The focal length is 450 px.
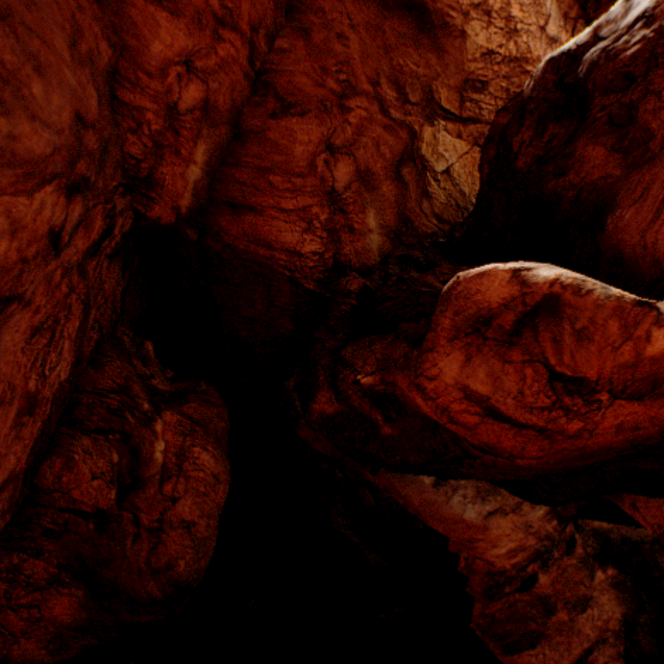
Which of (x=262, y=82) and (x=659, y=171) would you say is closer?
(x=659, y=171)

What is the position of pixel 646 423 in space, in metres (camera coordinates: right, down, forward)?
(4.91, 1.42, 7.53)

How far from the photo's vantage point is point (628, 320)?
20.6 ft

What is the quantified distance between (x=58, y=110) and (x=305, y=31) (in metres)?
7.84

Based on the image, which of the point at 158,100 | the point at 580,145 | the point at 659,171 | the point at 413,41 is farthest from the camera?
the point at 413,41

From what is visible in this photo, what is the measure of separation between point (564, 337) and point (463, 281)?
1676mm

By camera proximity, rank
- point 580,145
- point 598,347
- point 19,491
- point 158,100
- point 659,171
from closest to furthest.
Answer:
1. point 598,347
2. point 659,171
3. point 580,145
4. point 19,491
5. point 158,100

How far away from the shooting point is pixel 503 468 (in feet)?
31.4

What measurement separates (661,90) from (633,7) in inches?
94.1

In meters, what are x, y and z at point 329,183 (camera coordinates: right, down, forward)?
(-0.14, -4.63, 13.90)

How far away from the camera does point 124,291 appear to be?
16.3 m

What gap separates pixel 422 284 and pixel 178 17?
31.6ft

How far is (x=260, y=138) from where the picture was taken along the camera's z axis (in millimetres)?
13715

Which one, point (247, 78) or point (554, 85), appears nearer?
point (554, 85)

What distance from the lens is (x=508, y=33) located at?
15.6 meters

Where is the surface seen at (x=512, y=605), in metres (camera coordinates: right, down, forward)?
(4.51, 6.91, 12.08)

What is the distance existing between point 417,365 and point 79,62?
1026 cm

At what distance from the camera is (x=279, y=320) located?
1537 centimetres

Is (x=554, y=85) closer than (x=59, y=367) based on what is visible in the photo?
Yes

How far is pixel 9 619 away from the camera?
10.1 m

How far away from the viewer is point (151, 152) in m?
12.8

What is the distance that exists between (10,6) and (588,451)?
13954 millimetres

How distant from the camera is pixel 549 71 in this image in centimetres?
1007
